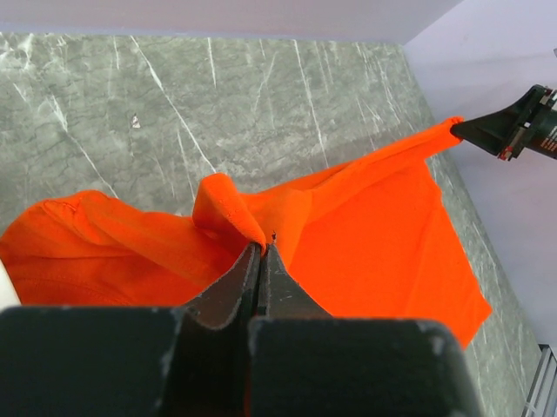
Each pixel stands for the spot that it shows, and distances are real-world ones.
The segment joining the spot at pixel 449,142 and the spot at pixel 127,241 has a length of 50.5 cm.
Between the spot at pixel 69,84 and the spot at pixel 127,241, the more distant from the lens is the spot at pixel 69,84.
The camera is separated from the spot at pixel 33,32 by 28.2 cm.
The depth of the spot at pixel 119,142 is 29.8 cm.
